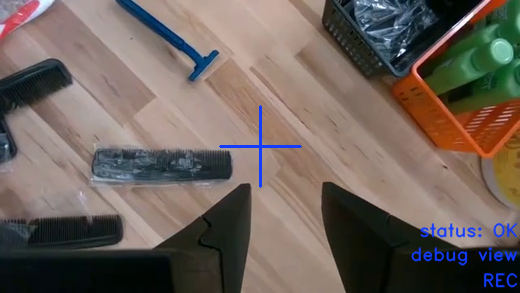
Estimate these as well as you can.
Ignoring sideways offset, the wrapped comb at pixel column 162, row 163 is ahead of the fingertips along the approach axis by 5.1 inches.
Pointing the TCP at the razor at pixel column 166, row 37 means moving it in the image up.
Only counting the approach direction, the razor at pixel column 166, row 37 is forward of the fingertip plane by 7.2 inches.
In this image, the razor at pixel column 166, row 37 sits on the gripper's left.
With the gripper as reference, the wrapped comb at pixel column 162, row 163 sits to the left.
